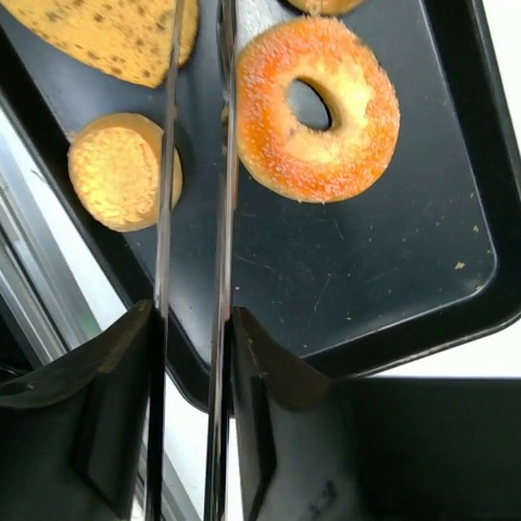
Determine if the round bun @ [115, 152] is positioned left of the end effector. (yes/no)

Yes

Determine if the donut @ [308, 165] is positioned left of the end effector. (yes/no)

No

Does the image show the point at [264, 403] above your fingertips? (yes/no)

No

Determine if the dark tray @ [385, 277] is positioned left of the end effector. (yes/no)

No

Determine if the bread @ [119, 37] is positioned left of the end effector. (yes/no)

Yes

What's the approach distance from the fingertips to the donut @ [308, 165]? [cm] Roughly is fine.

10

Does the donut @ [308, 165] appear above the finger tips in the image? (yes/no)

Yes

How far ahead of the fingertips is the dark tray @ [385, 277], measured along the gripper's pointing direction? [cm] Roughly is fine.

9

